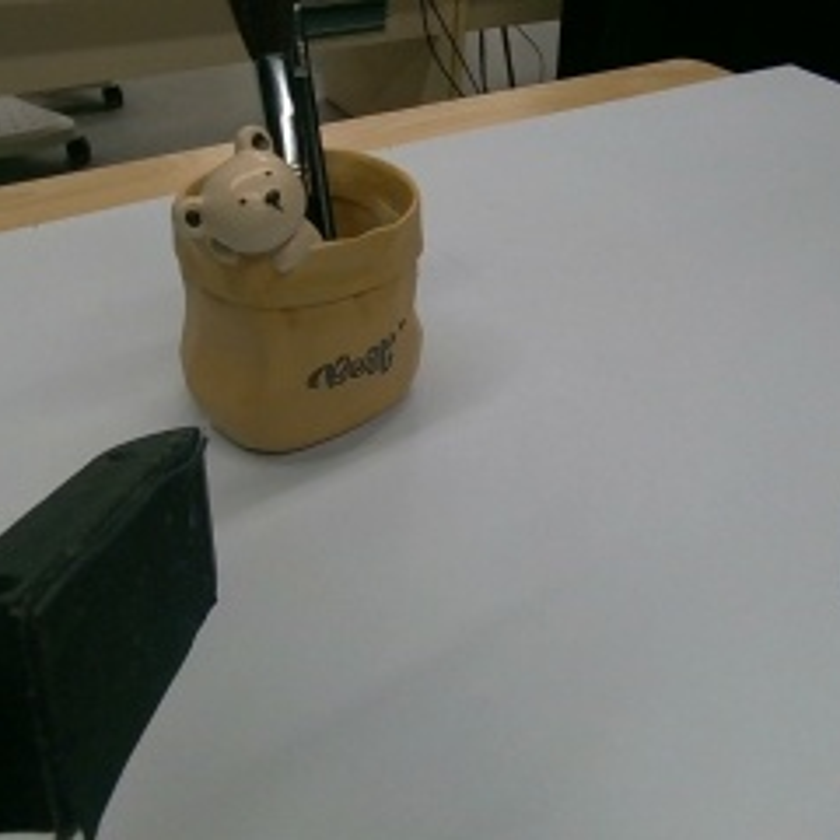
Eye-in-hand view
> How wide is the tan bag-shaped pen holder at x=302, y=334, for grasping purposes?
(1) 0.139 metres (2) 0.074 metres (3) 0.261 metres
2
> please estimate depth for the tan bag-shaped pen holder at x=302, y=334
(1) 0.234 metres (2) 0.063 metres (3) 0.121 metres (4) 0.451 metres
1
